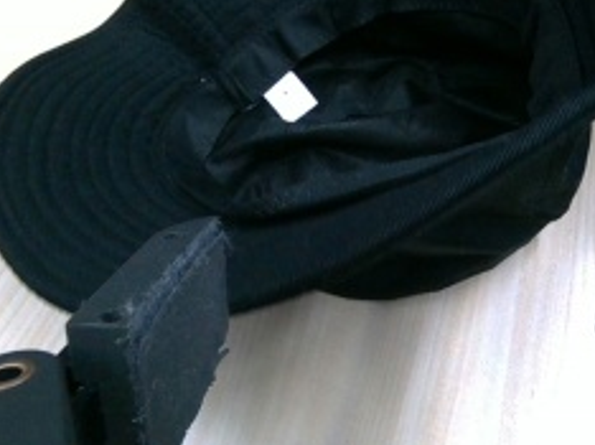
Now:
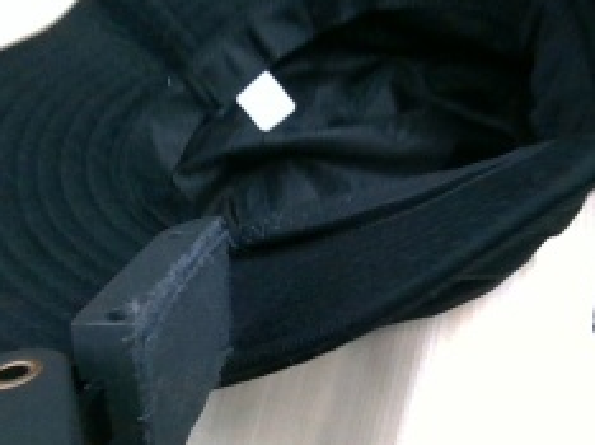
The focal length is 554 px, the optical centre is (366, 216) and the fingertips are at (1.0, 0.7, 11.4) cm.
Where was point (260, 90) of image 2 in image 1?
[285, 88]
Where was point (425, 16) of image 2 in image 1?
[437, 18]
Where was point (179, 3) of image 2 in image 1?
[212, 8]
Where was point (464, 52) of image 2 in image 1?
[473, 51]
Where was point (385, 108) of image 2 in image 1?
[400, 103]
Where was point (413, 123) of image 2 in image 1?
[425, 116]
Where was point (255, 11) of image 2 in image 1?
[281, 15]
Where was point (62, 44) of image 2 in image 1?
[108, 45]
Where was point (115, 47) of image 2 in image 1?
[155, 48]
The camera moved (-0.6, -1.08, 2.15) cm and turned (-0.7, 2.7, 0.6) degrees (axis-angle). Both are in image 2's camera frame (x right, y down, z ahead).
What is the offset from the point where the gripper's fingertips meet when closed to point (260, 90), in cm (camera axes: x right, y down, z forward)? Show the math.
Same point in image 1: (285, 88)
Lens distortion: small
Corrected for the turn = (285, 88) rotated by (0.7, -2.7, -0.6) degrees = (256, 81)
Parallax in y = 81 - 90 = -9 px, too small to triangulate
Depth: about 28.4 cm
Right of the camera = (x - centre x) * depth / focal length = (260 - 366) * 28.4 / 554 = -5.4 cm
Down from the camera = (y - centre y) * depth / focal length = (90 - 216) * 28.4 / 554 = -6.5 cm
From the fingertips = (right, down, depth) - fingertips = (-5.4, -6.5, 28.4) - (1.0, 0.7, 11.4) = (-6.4, -7.2, 17.0) cm
Would the fingertips close on that exact spot? no
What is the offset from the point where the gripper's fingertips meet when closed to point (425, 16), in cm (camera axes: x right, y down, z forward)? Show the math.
Same point in image 1: (437, 18)
Lens distortion: small
Corrected for the turn = (437, 18) rotated by (0.7, -2.7, -0.6) degrees = (409, 11)
Parallax in x = 409 - 425 = -16 px
Pixels from centre = 409 - 366 = 43 px
Depth = (focal length * move right - pixels from centre * move ahead) / parallax = (554 * (-0.6) - 43 * 2.15) / (-16) = (-332.4 - 92.45) / (-16) = -424.85 / (-16) = 26.6 cm
Right of the camera = (x - centre x) * depth / focal length = (425 - 366) * 26.6 / 554 = 2.8 cm
Down from the camera = (y - centre y) * depth / focal length = (16 - 216) * 26.6 / 554 = -9.6 cm
From the fingertips = (right, down, depth) - fingertips = (2.8, -9.6, 26.6) - (1.0, 0.7, 11.4) = (1.8, -10.3, 15.2) cm
Would the fingertips close on that exact spot? no
